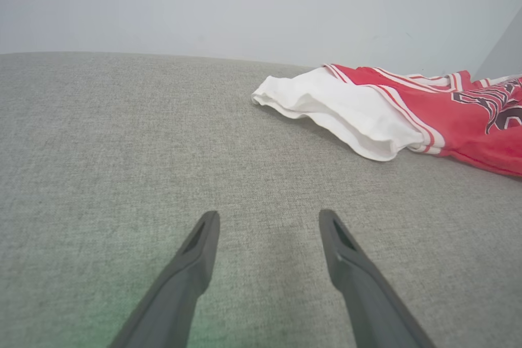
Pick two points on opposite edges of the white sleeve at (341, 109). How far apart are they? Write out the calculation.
Physical size ≈ 12.3 cm
Edge pixels: (277, 78), (415, 146)
Size in pixels = √((415 − 277)² + (146 − 78)²) = 154 px
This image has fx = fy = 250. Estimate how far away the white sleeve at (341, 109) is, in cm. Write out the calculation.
Distance = focal length × physical size / size in pixels = 250 × 12.3 / 154 = 20.0 cm
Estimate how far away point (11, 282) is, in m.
0.10
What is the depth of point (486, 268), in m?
0.14
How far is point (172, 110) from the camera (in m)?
0.20
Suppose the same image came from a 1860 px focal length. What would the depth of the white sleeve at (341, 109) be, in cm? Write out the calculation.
Distance = focal length × physical size / size in pixels = 1860 × 12.3 / 154 = 148.6 cm
